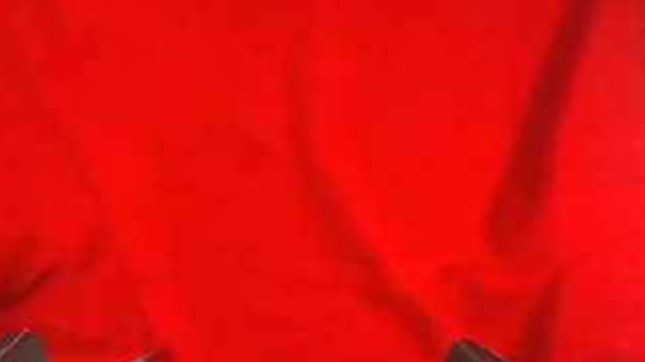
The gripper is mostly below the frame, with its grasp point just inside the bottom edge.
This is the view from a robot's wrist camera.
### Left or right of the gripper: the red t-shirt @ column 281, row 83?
Right!

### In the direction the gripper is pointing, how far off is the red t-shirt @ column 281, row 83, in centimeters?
14.3 centimeters ahead.

